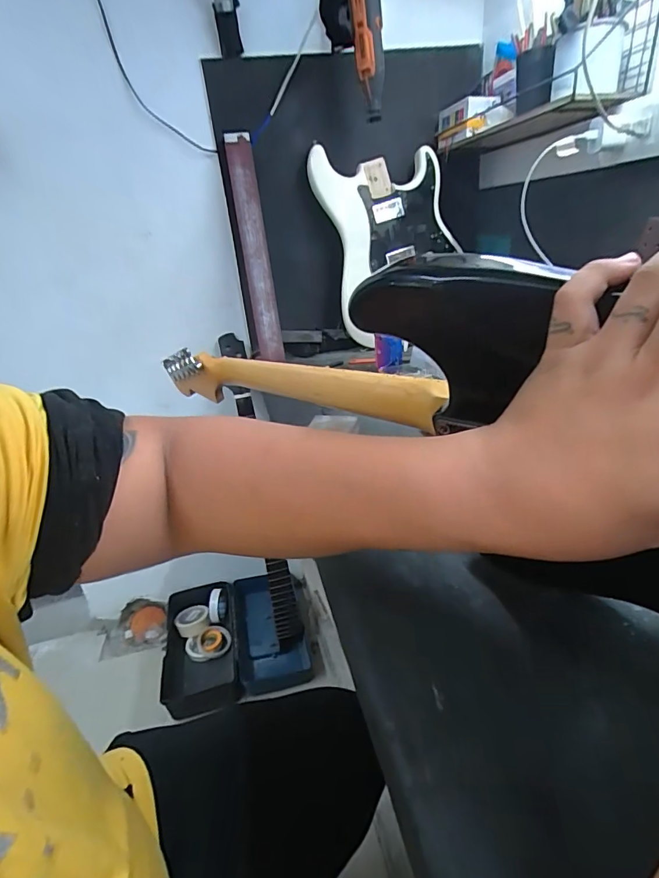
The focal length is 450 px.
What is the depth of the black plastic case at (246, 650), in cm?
127.4
